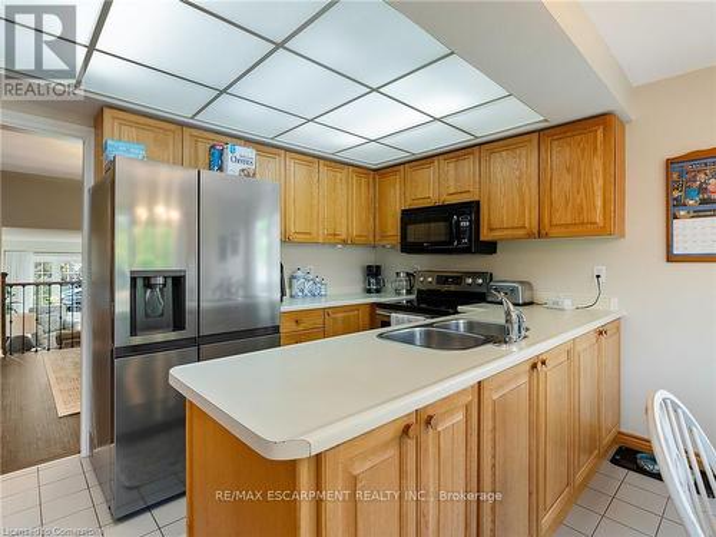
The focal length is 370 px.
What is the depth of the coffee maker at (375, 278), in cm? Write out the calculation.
Endpoints: (374, 264), (374, 293)
Real span ≈ 33.0 cm
Span in pixels = 293 - 264 = 29 px
Depth = focal length * real span / span in pixels = 370 * 33.0 / 29 = 421.0 cm
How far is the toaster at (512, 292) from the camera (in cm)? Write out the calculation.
Endpoints: (487, 291), (534, 294)
Real span ≈ 35.8 cm
Span in pixels = sqrt((534 - 487)^2 + (294 - 291)^2) = 47 px
Depth = focal length * real span / span in pixels = 370 * 35.8 / 47 = 281.8 cm
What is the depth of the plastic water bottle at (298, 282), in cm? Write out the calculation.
Endpoints: (297, 267), (297, 298)
Real span ≈ 29.4 cm
Span in pixels = 298 - 267 = 31 px
Depth = focal length * real span / span in pixels = 370 * 29.4 / 31 = 350.9 cm
